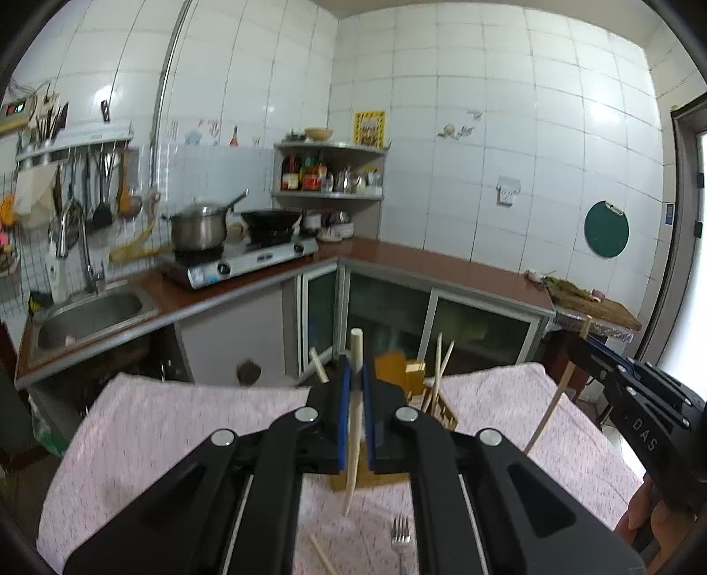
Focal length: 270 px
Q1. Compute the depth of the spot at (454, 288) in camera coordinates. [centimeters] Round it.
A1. about 115 cm

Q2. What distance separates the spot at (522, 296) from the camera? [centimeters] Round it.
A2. about 107 cm

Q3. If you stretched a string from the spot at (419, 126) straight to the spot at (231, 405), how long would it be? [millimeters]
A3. about 1802 mm

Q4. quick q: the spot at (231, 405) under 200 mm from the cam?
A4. no

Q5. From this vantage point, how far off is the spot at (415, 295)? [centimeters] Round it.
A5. about 129 cm

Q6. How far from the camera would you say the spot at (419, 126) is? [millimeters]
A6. about 1515 mm

